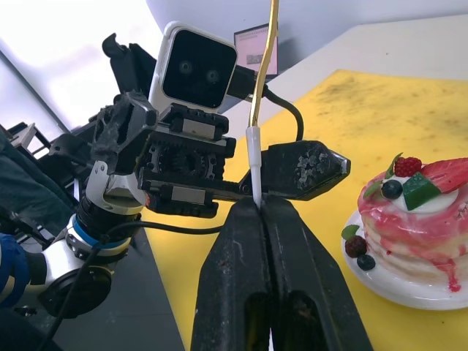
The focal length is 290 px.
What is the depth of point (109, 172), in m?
0.158
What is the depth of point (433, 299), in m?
0.208
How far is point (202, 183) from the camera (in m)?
0.160
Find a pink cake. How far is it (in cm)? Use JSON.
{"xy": [420, 241], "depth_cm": 19.6}
